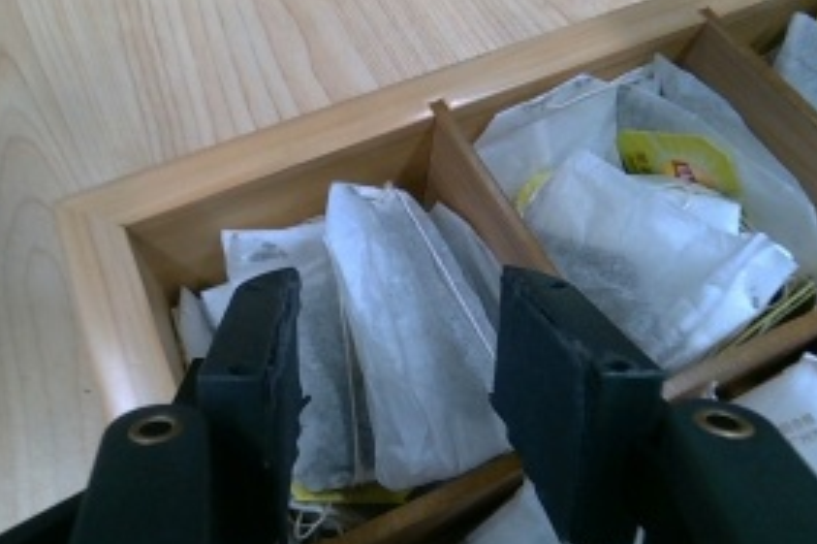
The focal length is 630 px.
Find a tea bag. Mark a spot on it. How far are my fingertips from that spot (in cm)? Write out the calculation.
Where the fingertips would meet: at (394, 310), depth ≈ 11.2 cm
Tea bag: at (420, 327), depth ≈ 11.5 cm
Ahead = object depth - fingertip depth = 11.5 - 11.2 = 0.3 cm
Right of the fingertips ≈ 0.5 cm
Down from the fingertips ≈ 0.3 cm
Straight-line distance = √(ahead² + right² + down²) = √(0.3² + 0.5² + 0.3²) = 0.7 cm
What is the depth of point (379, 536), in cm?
9.3
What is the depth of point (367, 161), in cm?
13.2
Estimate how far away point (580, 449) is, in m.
0.07
